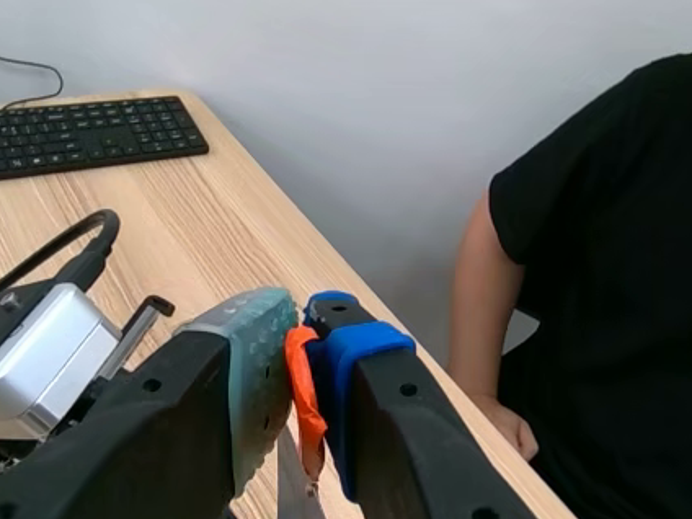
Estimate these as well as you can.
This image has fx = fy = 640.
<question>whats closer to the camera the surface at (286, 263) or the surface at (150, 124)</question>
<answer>The surface at (286, 263).</answer>
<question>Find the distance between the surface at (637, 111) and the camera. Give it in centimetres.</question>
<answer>61.8 cm.</answer>
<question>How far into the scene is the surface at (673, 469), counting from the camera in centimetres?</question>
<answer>60.7 cm.</answer>
